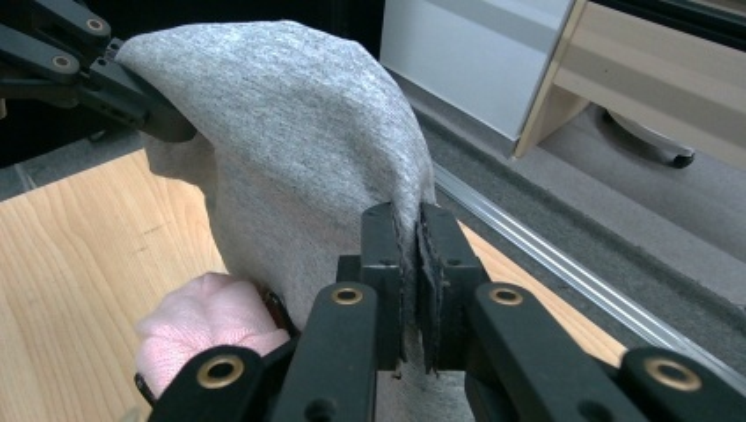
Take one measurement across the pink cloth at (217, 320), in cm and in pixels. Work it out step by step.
True size: about 5.6 cm
Edges: (138, 352), (262, 303)
Size in the image = sqrt((262 - 138)^2 + (352 - 303)^2) = 133 px
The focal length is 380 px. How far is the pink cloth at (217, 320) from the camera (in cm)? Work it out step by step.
Distance = focal length * true size / size in the image = 380 * 5.6 / 133 = 16.0 cm
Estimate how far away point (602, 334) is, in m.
0.369
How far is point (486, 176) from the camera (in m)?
1.392
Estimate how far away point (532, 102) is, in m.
1.310
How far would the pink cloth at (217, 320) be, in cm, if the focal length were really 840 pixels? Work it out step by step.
Distance = focal length * true size / size in the image = 840 * 5.6 / 133 = 35.4 cm
